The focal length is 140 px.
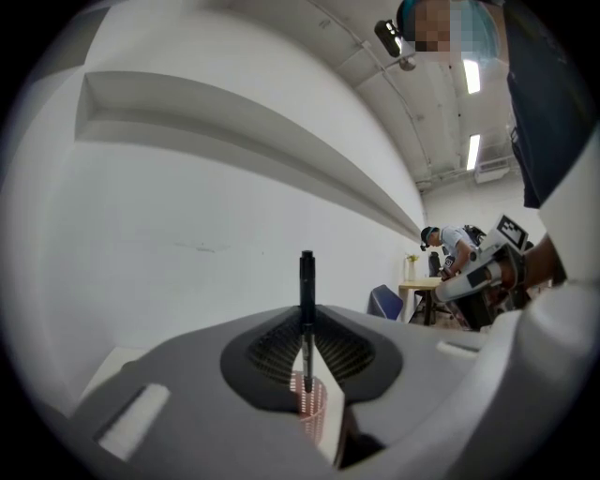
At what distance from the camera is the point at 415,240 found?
2.371 metres

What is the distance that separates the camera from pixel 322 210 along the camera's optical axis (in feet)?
2.200

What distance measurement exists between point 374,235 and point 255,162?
3.124 feet

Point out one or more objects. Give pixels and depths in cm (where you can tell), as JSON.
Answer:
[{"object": "mesh holder", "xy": [310, 402]}, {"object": "marker", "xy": [307, 291], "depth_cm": 10.1}]

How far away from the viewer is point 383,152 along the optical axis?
46.89 inches

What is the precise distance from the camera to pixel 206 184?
36.6cm

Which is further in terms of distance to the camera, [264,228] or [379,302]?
[379,302]

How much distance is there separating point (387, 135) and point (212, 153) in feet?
8.528

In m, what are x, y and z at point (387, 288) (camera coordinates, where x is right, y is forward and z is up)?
(0.693, 1.004, -0.406)

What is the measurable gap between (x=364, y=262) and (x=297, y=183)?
0.635 m

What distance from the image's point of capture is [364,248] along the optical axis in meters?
0.885

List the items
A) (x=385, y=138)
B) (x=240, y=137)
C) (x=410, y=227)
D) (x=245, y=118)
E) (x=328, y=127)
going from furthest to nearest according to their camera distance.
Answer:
(x=410, y=227) > (x=385, y=138) > (x=328, y=127) > (x=240, y=137) > (x=245, y=118)

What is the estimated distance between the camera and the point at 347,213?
812 millimetres

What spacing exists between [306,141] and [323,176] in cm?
24.5

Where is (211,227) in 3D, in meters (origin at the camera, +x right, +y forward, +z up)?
(-0.259, 0.365, 0.031)

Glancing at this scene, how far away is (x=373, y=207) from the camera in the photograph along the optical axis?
109.1 cm

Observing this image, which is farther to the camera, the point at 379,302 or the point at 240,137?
the point at 379,302

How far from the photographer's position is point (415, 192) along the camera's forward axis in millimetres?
2637
